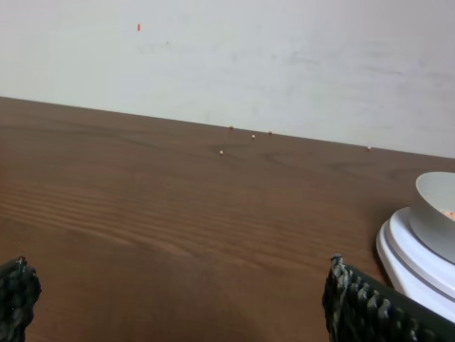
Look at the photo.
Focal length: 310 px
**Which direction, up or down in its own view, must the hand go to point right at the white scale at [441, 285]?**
Down.

